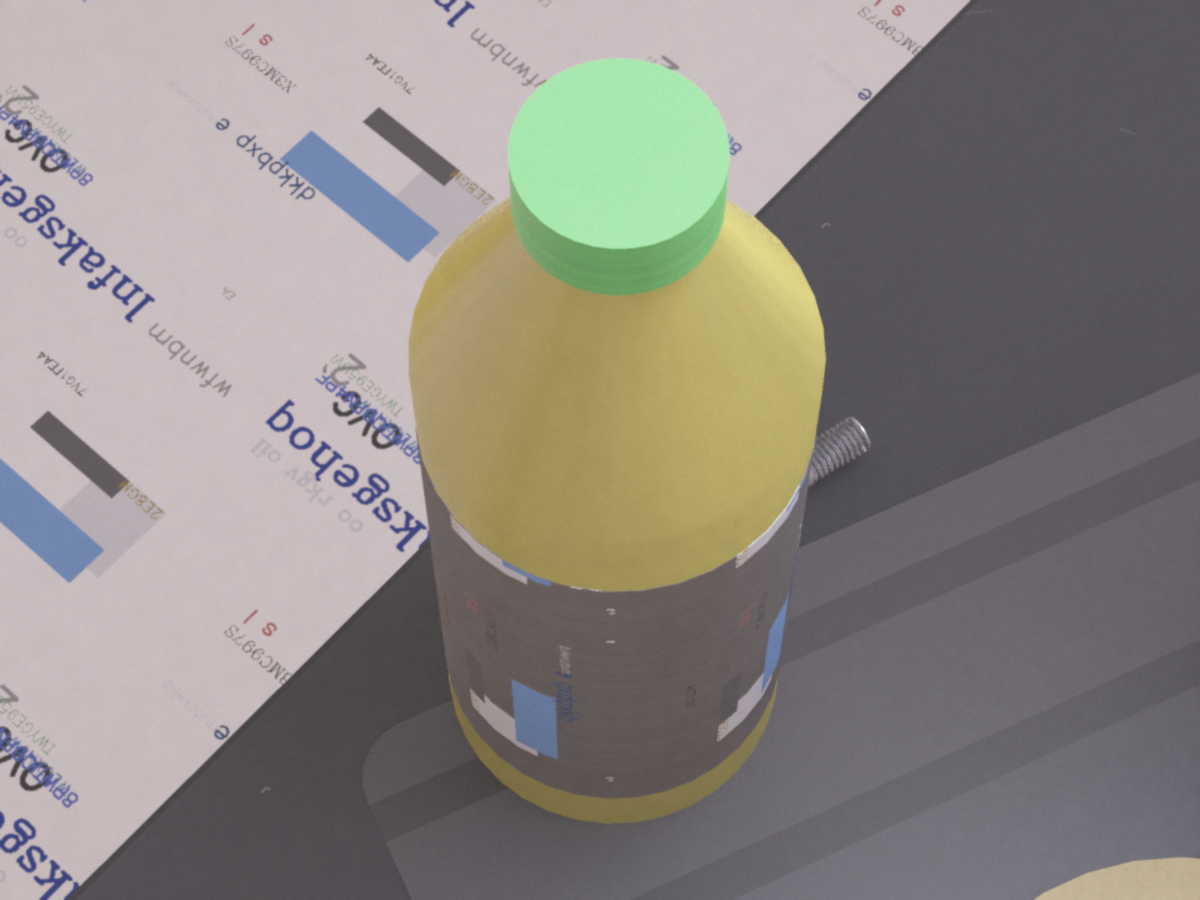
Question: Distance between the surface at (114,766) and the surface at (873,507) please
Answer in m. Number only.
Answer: 0.938

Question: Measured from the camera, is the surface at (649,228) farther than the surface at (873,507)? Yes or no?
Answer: no

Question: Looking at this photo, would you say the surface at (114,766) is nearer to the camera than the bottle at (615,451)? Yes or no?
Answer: no

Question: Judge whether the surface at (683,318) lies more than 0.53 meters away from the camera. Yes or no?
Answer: no

